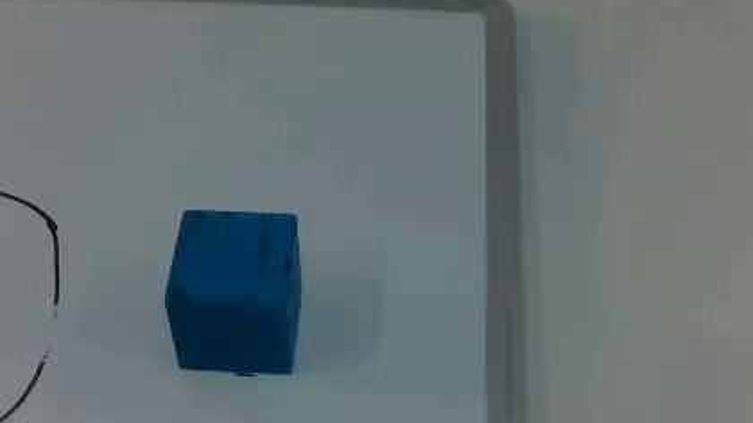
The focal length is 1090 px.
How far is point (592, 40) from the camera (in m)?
0.63
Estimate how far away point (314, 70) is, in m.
0.61
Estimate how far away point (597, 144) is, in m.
0.57
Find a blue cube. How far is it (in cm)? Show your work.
Location: (233, 275)
Endpoints: (230, 371), (236, 212)
Span in pixels = √((236 - 230)² + (371 - 212)²) = 159 px
Physical span ≈ 6.9 cm
Distance = focal length · physical span / span in pixels = 1090 · 6.9 / 159 = 47.3 cm
